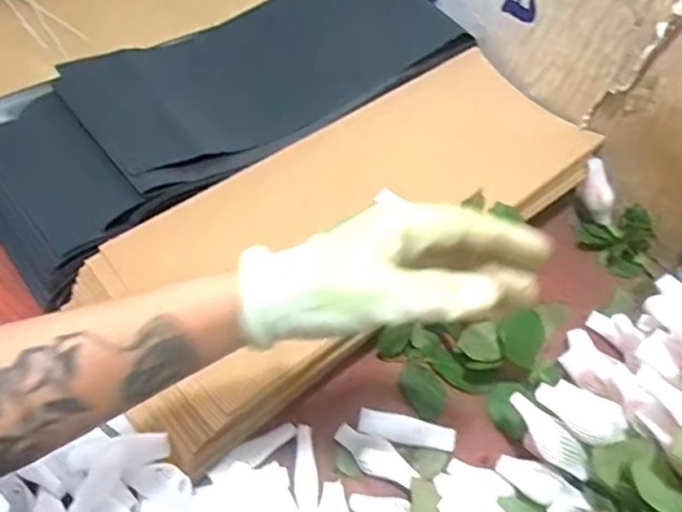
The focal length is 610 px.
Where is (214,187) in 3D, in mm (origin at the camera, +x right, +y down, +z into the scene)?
(-133, -73, 637)

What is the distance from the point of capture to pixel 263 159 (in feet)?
2.172

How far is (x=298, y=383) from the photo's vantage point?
54.9 cm

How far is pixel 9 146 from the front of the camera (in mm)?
699

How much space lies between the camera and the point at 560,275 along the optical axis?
789 millimetres

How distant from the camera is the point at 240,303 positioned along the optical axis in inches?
12.16

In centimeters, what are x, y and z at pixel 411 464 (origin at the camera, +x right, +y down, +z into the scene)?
(6.4, 19.1, 56.4)

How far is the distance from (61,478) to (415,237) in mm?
391

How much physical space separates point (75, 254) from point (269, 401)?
0.239 metres

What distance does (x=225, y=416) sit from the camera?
498mm

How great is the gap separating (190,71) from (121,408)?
545 mm

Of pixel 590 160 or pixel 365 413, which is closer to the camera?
pixel 365 413

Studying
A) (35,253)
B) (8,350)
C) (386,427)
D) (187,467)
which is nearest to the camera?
(8,350)

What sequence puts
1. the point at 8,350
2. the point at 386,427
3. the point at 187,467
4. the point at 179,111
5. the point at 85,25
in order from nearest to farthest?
the point at 8,350 → the point at 187,467 → the point at 386,427 → the point at 179,111 → the point at 85,25

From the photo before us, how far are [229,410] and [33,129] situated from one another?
442 millimetres

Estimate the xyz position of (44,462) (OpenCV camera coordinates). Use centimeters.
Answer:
(-25.2, 17.6, 50.6)

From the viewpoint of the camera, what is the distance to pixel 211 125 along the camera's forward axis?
0.794 meters

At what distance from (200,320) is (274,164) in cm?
38.9

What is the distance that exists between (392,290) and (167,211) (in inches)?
14.83

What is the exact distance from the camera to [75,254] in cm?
57.9

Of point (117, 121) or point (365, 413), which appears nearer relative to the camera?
point (365, 413)

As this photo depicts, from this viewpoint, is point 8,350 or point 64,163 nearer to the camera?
point 8,350

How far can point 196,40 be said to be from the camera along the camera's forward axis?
78.3 centimetres
